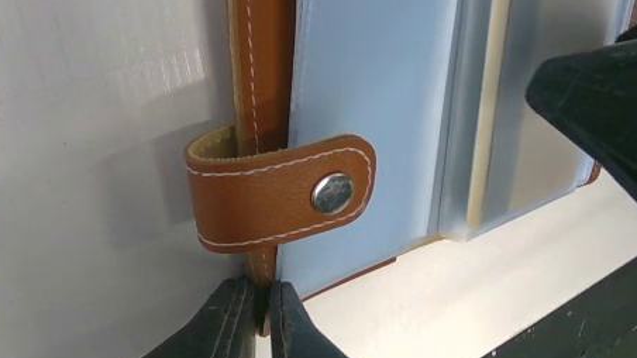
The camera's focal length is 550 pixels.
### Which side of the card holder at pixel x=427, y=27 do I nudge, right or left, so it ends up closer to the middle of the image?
right

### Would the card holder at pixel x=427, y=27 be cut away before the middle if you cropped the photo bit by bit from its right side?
yes

